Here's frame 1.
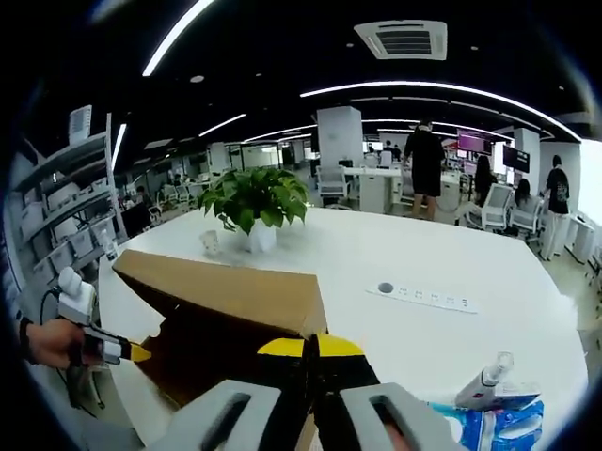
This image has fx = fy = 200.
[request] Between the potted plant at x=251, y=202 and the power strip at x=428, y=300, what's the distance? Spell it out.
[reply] Fifty-six centimetres.
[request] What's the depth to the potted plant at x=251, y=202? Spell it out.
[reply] Fifty-eight centimetres.
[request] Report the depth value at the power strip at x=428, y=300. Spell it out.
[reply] Thirty-nine centimetres.
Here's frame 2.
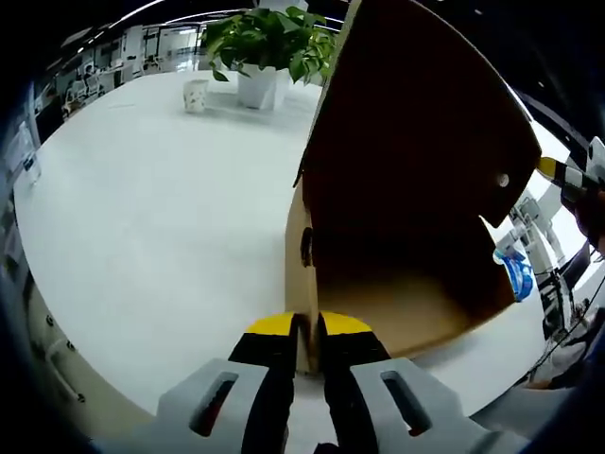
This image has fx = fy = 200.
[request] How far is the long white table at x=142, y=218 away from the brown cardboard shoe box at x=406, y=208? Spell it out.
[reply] Thirty-two centimetres.
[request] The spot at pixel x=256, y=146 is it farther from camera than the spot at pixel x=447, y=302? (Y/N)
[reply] Y.
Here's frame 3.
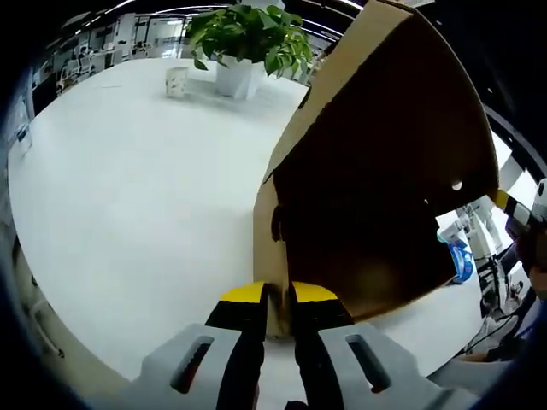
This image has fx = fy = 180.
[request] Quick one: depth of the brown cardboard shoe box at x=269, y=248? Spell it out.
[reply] Thirteen centimetres.
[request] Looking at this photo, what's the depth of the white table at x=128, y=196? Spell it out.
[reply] Eighteen centimetres.
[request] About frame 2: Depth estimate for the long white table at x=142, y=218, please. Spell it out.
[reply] Nineteen centimetres.
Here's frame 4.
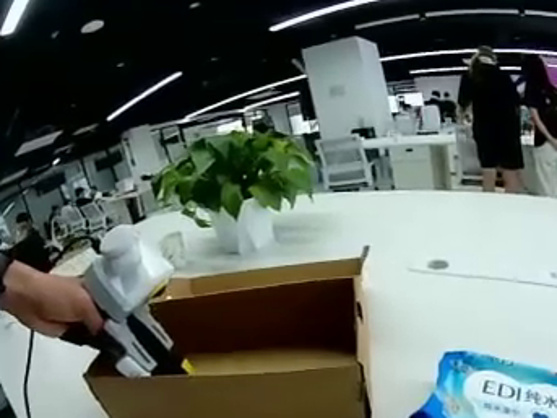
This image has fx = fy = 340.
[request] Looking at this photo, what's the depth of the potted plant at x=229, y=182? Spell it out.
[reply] Seventy-three centimetres.
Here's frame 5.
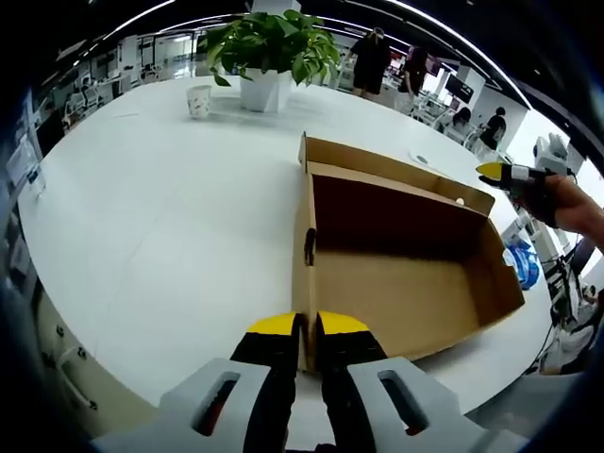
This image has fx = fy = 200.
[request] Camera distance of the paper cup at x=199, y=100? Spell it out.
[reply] Thirty-six centimetres.
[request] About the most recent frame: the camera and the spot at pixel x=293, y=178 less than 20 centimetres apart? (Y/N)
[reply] N.
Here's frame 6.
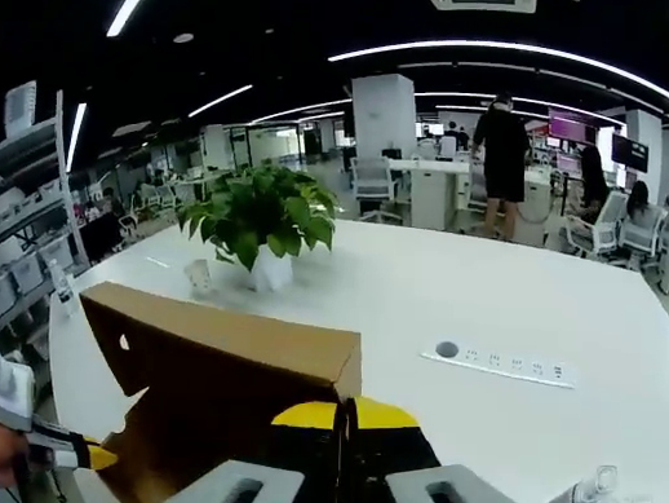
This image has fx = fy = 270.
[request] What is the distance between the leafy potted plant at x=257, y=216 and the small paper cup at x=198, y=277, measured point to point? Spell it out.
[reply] Twenty-six centimetres.
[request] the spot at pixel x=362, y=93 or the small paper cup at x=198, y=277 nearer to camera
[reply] The small paper cup at x=198, y=277.
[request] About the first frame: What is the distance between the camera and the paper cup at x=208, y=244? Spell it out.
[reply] Sixty-eight centimetres.
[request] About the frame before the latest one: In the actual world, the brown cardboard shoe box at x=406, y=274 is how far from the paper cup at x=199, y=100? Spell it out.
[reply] Fifty-four centimetres.
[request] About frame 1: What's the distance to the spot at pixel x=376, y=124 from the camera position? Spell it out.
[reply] Five hundred nineteen centimetres.
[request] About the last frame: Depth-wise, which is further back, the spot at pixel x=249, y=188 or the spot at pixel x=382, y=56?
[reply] The spot at pixel x=382, y=56.
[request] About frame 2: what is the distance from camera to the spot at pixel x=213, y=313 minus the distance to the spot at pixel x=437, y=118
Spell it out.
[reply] Four centimetres.
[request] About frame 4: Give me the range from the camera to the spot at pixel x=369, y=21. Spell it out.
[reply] Four hundred seventy-two centimetres.
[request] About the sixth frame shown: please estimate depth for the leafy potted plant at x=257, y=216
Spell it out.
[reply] Fifty-five centimetres.
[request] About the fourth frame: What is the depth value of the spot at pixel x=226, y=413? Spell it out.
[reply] Twenty-seven centimetres.
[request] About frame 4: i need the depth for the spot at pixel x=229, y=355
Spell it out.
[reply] Forty-two centimetres.
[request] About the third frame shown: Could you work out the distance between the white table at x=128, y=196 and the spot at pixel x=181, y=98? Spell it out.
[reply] Thirty-four centimetres.
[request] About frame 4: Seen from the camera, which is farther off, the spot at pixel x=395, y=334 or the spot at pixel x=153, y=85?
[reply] The spot at pixel x=153, y=85.
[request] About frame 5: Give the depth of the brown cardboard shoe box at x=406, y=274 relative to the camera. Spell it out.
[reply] Twenty-one centimetres.
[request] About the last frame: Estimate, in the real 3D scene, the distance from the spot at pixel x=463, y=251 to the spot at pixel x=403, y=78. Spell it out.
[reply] Five hundred seven centimetres.
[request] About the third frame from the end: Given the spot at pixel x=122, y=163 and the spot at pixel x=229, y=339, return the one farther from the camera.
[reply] The spot at pixel x=122, y=163.
